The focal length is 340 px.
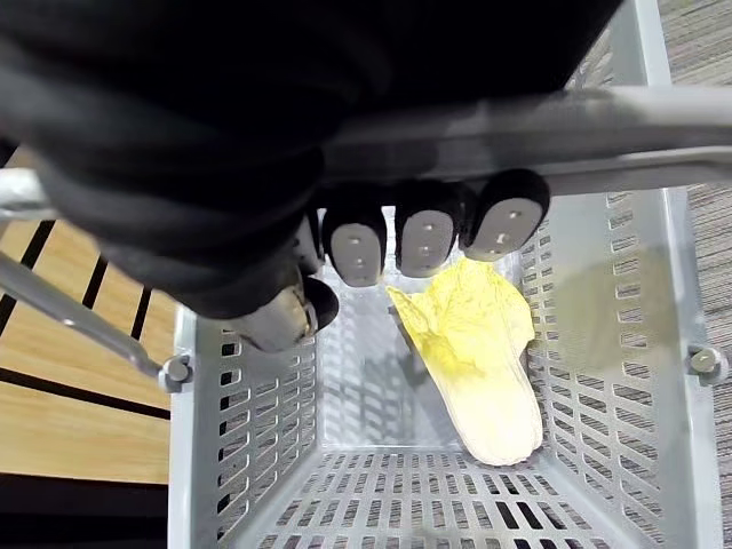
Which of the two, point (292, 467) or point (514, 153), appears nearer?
point (514, 153)

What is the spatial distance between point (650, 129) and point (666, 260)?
0.390ft

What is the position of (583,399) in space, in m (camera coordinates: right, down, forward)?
(0.149, 0.073, 0.227)

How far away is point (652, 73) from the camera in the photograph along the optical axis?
15.0cm

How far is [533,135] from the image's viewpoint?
69 millimetres

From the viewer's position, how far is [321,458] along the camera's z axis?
308 millimetres

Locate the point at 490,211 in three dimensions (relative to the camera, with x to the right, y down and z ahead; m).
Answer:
(0.030, -0.018, 0.079)

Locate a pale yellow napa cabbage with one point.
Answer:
(475,366)

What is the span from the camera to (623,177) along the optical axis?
80 millimetres

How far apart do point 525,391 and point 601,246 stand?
0.451ft

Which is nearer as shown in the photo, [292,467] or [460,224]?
[460,224]

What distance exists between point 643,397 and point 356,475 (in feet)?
0.669

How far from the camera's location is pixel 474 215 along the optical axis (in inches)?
3.41

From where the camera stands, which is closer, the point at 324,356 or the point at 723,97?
the point at 723,97

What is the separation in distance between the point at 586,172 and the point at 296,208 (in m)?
0.066

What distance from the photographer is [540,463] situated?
27.0 cm

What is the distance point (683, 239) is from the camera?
149mm

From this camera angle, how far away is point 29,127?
1.69 inches
